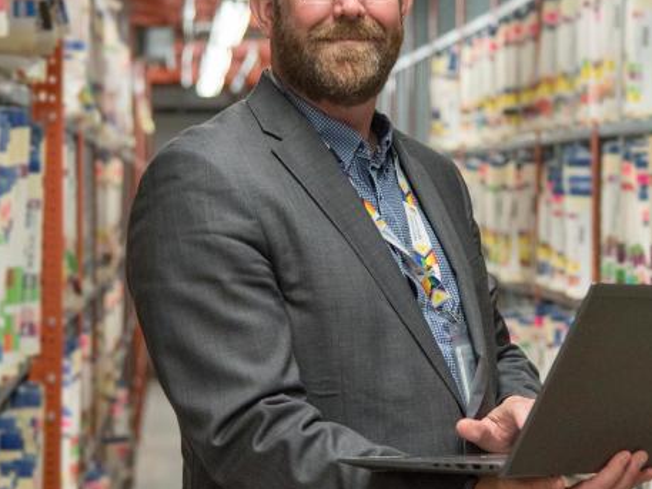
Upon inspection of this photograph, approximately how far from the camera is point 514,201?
655cm

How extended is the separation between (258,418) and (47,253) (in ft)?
7.19

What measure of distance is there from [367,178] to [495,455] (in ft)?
1.95

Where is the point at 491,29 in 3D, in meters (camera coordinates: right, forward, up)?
(0.84, 7.75, 1.09)

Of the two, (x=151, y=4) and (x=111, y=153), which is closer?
(x=111, y=153)

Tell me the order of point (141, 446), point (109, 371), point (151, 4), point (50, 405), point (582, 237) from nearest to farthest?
point (50, 405)
point (582, 237)
point (109, 371)
point (141, 446)
point (151, 4)

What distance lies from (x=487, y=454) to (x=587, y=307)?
1.30 feet

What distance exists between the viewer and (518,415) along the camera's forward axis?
2.14 m

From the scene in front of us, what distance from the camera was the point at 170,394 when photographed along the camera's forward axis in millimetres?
2148

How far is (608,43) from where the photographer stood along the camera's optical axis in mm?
4993

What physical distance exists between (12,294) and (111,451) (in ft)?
13.8

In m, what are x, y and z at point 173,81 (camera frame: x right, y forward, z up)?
(-2.07, 20.88, 2.21)

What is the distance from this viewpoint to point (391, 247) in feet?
7.63

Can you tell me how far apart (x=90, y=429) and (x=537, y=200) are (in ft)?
6.60

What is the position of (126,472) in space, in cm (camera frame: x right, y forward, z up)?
(-103, 803, -118)

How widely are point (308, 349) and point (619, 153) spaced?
9.42 ft

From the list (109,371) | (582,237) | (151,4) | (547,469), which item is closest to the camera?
(547,469)

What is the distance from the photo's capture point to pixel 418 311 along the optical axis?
2227mm

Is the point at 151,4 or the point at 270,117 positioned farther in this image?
the point at 151,4

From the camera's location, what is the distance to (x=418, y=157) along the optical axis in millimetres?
2594

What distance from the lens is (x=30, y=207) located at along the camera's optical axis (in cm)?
352

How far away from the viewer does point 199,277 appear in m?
2.12

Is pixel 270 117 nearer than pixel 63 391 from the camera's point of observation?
Yes
